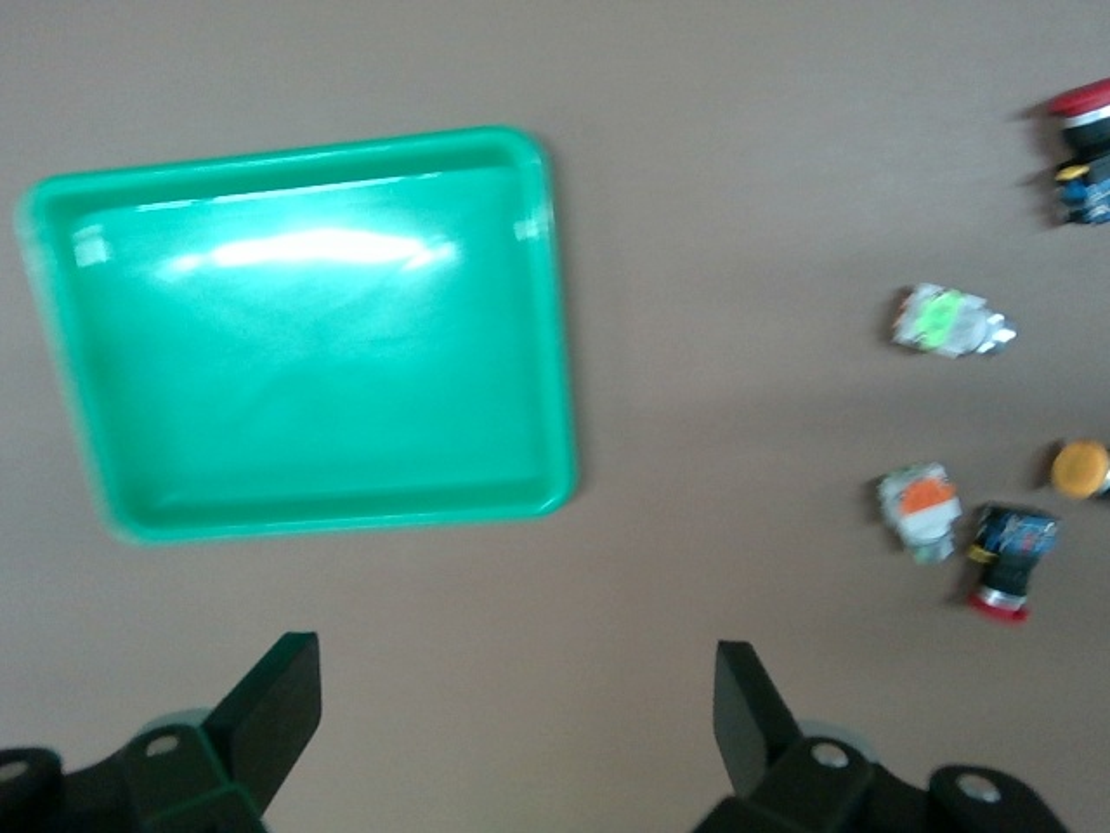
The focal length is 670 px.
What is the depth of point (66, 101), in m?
0.426
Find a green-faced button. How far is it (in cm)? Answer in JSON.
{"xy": [951, 323], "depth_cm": 41.6}
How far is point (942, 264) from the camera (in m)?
0.435
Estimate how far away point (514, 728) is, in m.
0.535
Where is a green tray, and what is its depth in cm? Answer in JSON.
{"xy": [304, 330], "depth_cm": 45.8}
